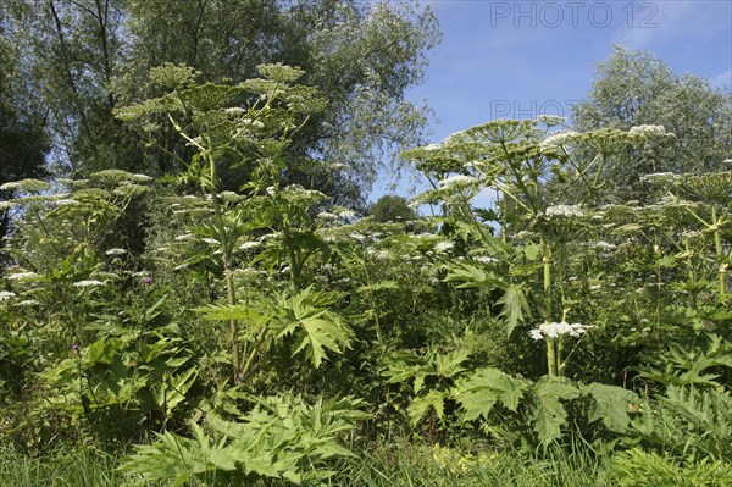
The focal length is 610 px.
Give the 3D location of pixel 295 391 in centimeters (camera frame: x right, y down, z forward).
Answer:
(-50, 104, 430)

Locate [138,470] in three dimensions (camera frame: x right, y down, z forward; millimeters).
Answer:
(-917, 914, 2455)

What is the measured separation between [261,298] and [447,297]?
1.56 meters

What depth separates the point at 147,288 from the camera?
4074 millimetres

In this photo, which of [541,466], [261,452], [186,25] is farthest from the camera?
[186,25]

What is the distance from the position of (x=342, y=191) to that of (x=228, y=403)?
42.4 ft

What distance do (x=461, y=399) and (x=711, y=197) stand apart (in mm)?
2973

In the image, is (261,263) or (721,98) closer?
(261,263)

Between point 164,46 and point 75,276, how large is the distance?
12352 millimetres

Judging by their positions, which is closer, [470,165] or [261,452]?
[261,452]

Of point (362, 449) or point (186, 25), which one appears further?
point (186, 25)

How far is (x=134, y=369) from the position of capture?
393cm

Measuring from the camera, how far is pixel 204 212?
4.88 meters

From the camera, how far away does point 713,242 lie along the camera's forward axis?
5.66 m

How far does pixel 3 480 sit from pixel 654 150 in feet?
51.4

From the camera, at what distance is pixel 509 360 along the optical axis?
4141mm

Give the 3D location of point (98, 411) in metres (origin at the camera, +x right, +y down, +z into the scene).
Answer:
(-1.69, 1.06, 3.84)

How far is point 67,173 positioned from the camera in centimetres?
1653

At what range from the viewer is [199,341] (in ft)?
14.8

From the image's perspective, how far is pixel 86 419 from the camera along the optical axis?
404 cm

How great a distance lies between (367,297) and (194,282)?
5.21 feet

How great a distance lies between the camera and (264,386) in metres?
4.29

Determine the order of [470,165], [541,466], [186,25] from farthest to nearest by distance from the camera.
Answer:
[186,25], [470,165], [541,466]
